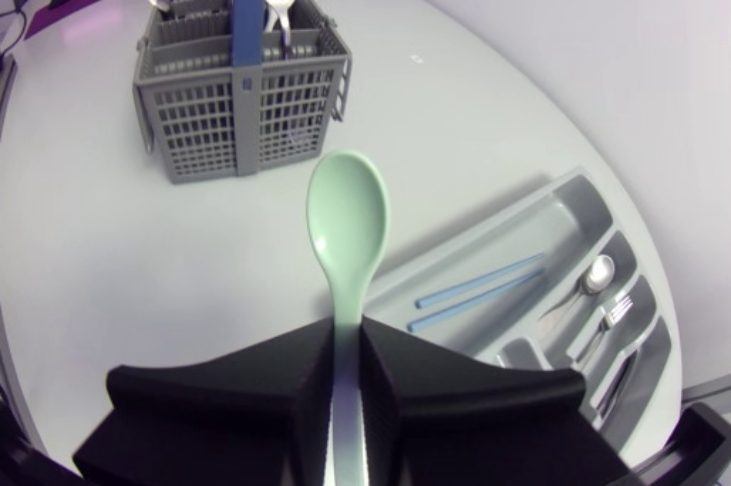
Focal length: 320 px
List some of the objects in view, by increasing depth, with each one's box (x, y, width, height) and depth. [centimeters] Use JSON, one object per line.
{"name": "gray cutlery basket", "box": [134, 0, 217, 183], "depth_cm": 20.0}
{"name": "metal fork", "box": [576, 296, 57, 75], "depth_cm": 29.3}
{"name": "metal spoon", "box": [536, 254, 80, 84], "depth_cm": 30.6}
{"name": "gray cutlery tray", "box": [366, 169, 305, 280], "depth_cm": 35.7}

